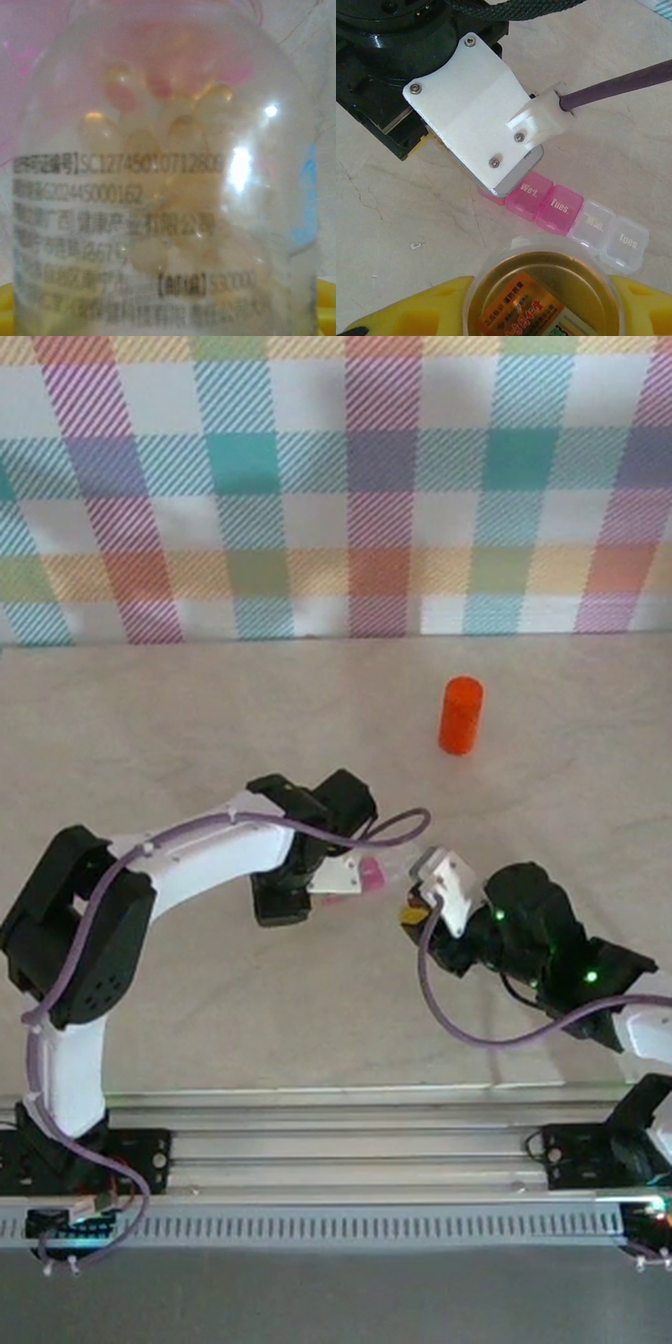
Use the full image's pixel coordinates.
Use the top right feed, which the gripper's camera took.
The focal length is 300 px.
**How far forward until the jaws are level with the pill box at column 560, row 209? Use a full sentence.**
The fingertips would draw level with the pill box at column 560, row 209 after a forward move of 14.2 centimetres.

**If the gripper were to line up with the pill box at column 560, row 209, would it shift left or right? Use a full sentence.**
To reach the pill box at column 560, row 209, the hand has to go right.

